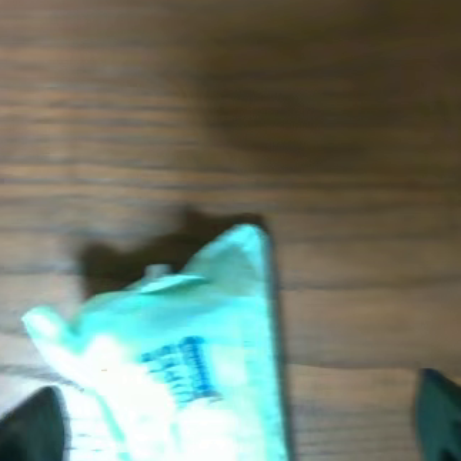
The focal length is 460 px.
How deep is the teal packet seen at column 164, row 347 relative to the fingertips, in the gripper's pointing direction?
3.6 cm more.
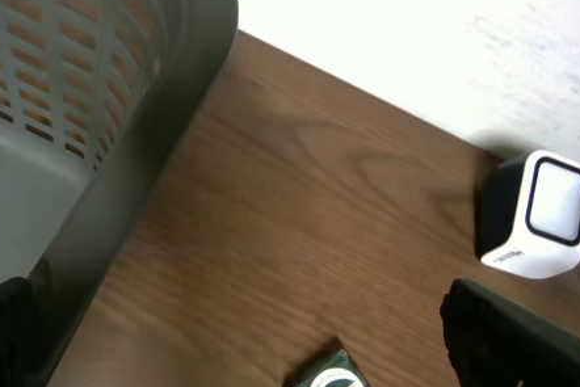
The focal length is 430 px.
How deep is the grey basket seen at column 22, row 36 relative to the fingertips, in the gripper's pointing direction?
18.7 cm more.
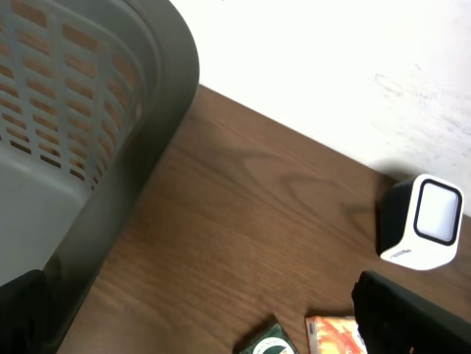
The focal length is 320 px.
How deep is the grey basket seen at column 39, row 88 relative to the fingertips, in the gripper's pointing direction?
19.3 cm more.
